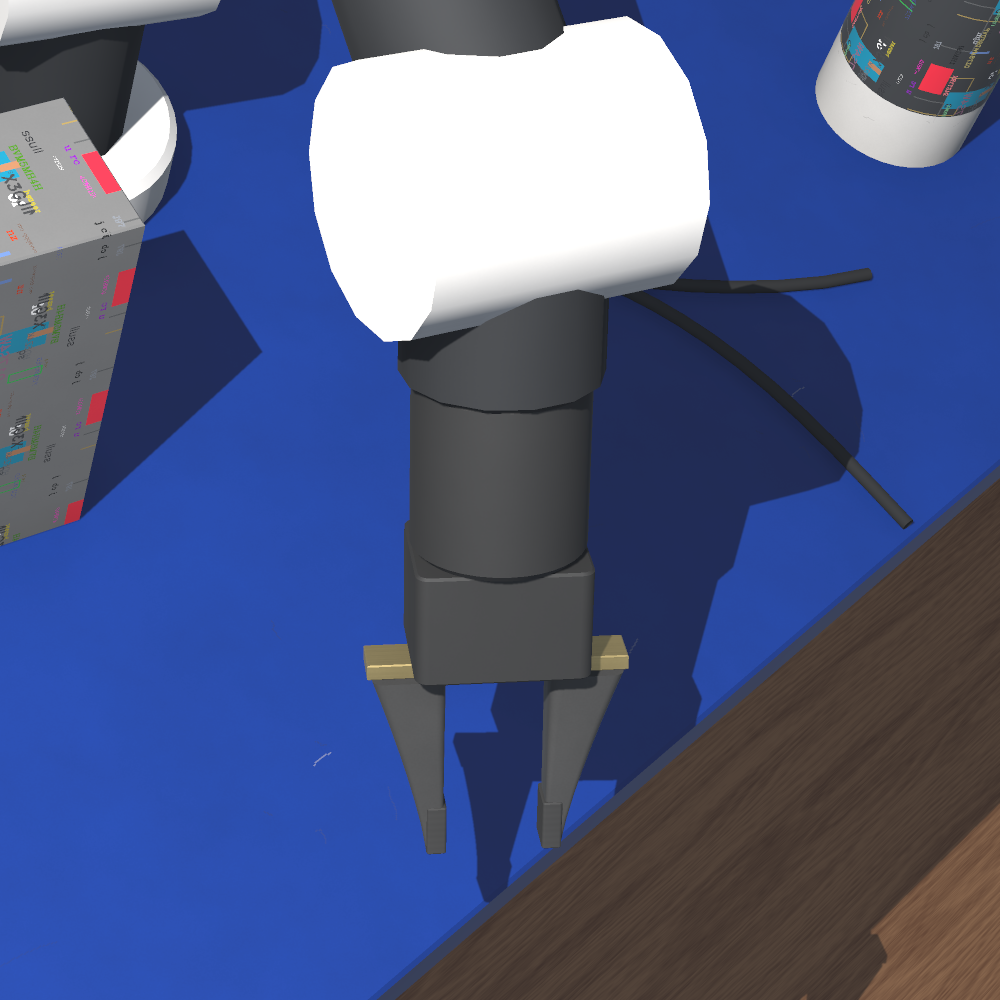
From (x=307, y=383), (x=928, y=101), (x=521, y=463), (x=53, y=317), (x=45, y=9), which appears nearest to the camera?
(x=521, y=463)

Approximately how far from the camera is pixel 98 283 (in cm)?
106.7

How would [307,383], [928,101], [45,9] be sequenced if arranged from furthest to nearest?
[928,101] > [307,383] > [45,9]

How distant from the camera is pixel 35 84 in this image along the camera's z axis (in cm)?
123.6

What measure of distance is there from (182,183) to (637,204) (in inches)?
19.36

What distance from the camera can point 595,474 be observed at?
51.03 inches

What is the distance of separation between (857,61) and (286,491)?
41.8cm

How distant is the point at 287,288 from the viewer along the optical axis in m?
1.316

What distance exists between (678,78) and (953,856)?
152.6cm

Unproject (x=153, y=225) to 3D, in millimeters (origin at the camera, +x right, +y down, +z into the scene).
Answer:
(-167, -132, 1318)

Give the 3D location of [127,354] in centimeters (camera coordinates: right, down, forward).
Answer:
(-17.3, -6.8, 126.8)

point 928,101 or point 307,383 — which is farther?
point 928,101

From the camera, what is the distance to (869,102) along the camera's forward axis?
1451 mm

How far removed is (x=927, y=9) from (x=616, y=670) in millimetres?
534

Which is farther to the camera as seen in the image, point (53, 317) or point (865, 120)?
point (865, 120)

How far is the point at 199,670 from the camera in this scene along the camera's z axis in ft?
3.860

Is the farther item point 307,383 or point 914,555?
point 914,555

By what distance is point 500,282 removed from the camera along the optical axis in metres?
0.883

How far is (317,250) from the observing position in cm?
133.5

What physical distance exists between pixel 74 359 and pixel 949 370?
0.498 metres

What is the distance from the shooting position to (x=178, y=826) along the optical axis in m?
1.129

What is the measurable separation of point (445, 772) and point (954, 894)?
1.215 m

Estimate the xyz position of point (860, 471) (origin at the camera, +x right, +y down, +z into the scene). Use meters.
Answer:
(0.176, -0.014, 1.331)
